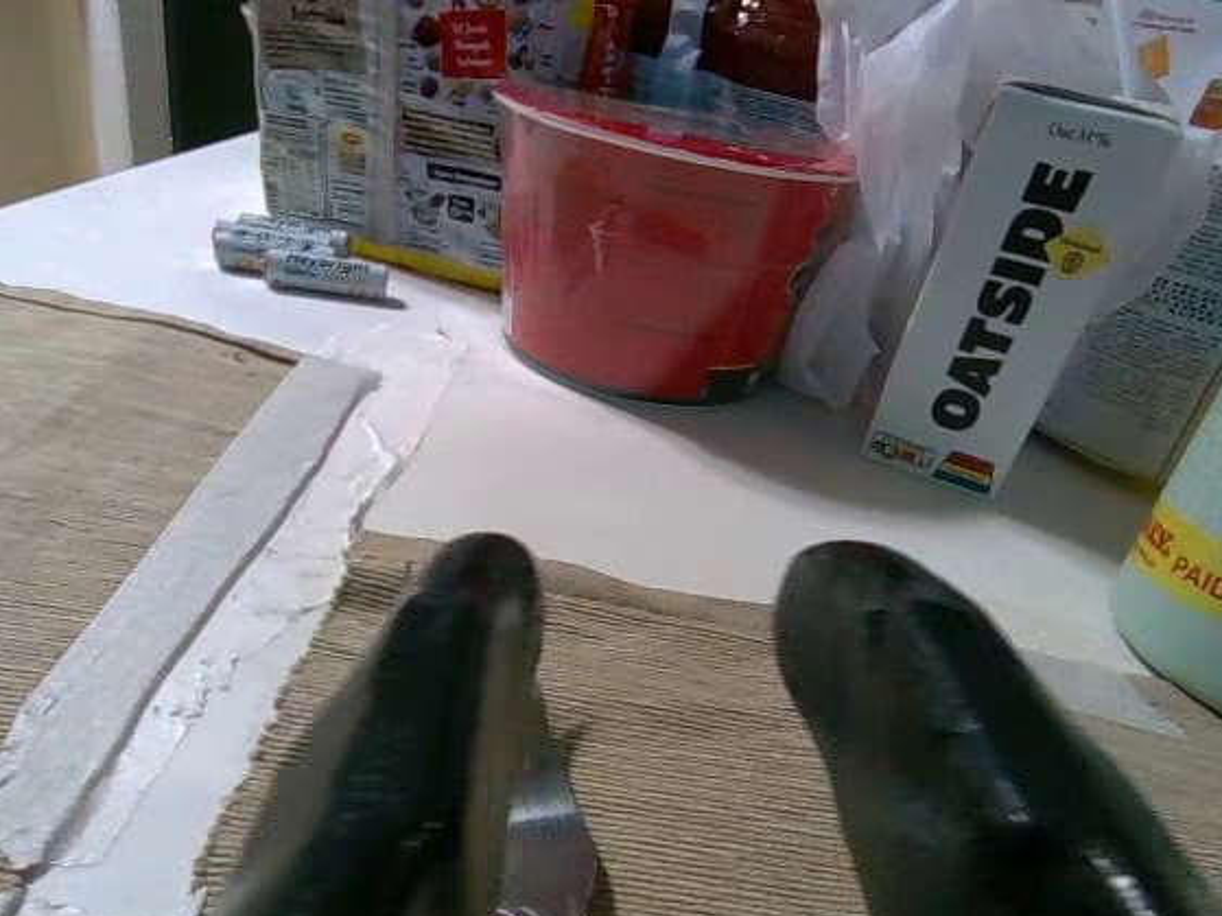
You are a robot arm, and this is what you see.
How wide is the white carton at (x=1065, y=165), so I know how far to open the claw?
About 4.7 cm
length the white carton at (x=1065, y=165) please
About 12.0 cm
What's the distance to the silver fork from the camera position?
About 14.0 cm
